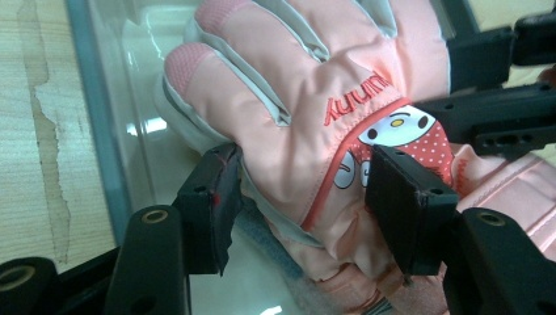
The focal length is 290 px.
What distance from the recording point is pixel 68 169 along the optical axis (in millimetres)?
149

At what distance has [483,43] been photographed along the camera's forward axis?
120 mm

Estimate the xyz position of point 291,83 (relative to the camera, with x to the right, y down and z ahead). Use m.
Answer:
(0.004, -0.024, 0.092)

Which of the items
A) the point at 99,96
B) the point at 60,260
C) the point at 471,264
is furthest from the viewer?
the point at 60,260

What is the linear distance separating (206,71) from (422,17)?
7.8cm

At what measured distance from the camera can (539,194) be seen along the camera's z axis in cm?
8.9

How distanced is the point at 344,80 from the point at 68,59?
6.33 inches

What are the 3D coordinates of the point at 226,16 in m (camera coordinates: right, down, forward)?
(-0.018, -0.050, 0.101)

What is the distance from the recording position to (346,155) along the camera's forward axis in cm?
9.1

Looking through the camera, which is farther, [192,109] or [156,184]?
[156,184]

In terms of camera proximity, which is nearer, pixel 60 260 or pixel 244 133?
pixel 244 133

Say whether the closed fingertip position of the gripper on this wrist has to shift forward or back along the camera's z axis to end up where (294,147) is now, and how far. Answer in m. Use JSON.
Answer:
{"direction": "back", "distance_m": 0.022}

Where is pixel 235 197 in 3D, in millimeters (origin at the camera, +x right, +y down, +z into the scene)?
(-13, 12, 88)

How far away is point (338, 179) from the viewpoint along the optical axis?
0.302 ft

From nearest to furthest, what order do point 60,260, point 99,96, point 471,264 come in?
point 471,264 → point 99,96 → point 60,260

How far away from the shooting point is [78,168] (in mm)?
150

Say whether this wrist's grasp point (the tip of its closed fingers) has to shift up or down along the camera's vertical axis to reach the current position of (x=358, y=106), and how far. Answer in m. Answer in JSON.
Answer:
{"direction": "up", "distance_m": 0.023}

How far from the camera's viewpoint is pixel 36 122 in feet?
0.488

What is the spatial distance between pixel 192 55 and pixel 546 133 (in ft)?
0.377

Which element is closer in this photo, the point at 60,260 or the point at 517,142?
the point at 517,142

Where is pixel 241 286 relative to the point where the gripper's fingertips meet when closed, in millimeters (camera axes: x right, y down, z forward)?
(-30, 66, 48)

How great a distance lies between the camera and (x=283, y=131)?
93mm

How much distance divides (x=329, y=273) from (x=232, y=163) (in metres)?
0.057

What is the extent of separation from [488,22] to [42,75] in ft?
1.398

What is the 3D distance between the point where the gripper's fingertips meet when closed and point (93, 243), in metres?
0.115

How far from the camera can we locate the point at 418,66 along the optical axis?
0.335 ft

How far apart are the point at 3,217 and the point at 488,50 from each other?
234mm
